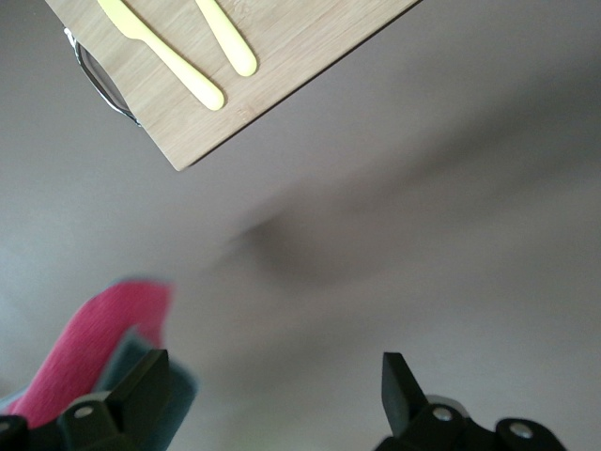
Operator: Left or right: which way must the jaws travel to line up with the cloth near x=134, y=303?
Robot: left
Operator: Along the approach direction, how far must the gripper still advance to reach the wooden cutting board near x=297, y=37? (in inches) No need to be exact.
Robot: 7 in
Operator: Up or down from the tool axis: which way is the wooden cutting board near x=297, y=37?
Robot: up
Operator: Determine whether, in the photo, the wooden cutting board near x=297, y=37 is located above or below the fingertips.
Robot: above
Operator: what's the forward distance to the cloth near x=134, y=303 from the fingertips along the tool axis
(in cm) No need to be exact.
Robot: 6 cm
